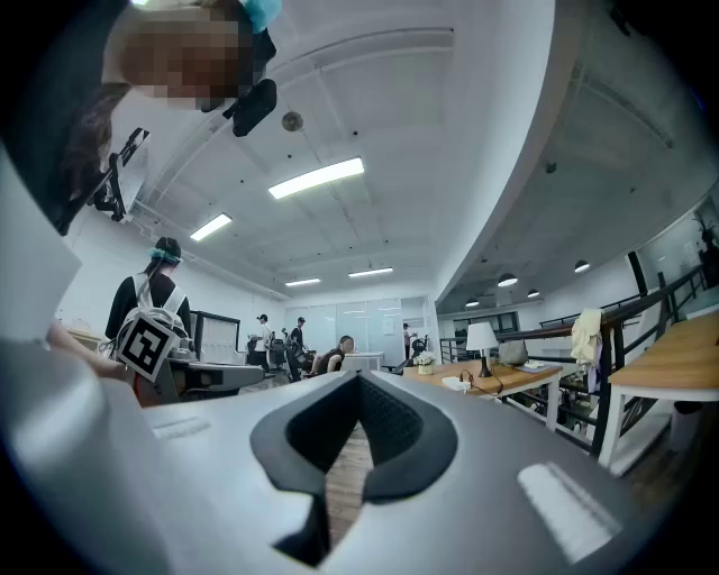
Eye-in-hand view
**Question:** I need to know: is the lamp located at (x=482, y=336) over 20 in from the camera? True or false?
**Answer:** true

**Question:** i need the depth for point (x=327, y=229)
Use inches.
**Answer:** 157.9 in

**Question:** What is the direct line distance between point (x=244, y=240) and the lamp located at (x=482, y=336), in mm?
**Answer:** 5218 mm

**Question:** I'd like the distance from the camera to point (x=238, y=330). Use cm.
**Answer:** 127.7 cm

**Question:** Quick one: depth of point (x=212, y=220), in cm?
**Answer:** 208.7 cm

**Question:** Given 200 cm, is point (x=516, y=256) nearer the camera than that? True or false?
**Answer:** false

